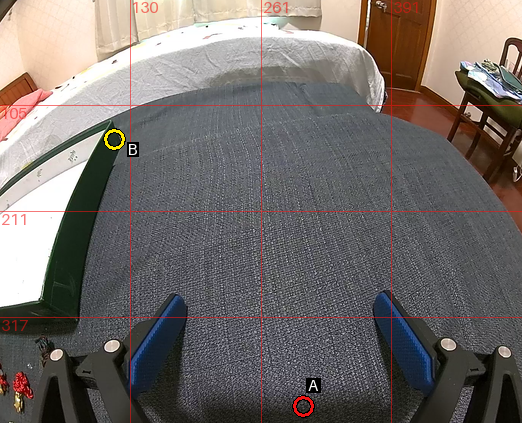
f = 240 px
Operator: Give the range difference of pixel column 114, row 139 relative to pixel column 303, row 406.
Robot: 14.0 centimeters
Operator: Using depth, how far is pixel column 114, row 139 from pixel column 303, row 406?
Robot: 28.4 centimeters
